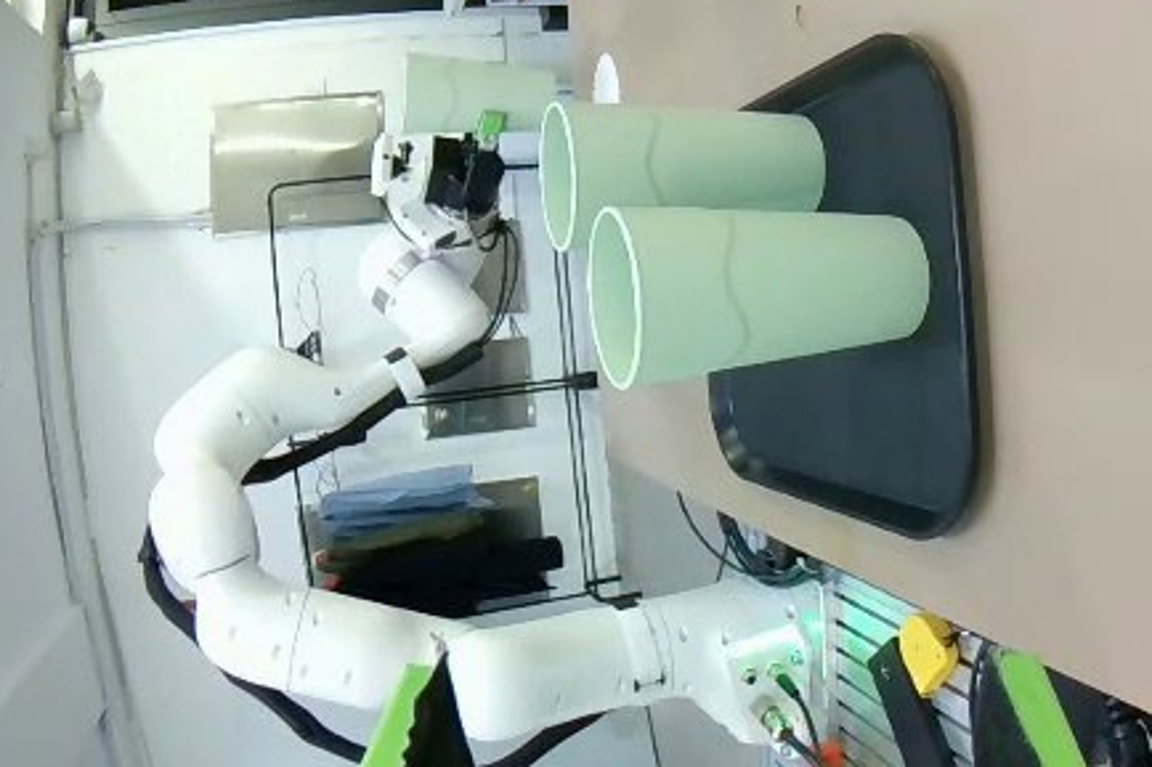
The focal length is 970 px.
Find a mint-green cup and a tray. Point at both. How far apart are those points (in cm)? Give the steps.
Mint-green cup: pixel (699, 293), depth: about 42.5 cm
Tray: pixel (864, 433), depth: about 55.9 cm
Gap in the image plane: about 11.6 cm
Depth gap = 55.9 - 42.5 = 13.4 cm
Straight-line distance = sqrt(gap in the image plane^2 + depth gap^2) = sqrt(11.6^2 + 13.4^2) = 17.7 cm
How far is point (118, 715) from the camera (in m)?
3.555
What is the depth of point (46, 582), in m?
3.130
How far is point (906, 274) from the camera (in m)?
0.476
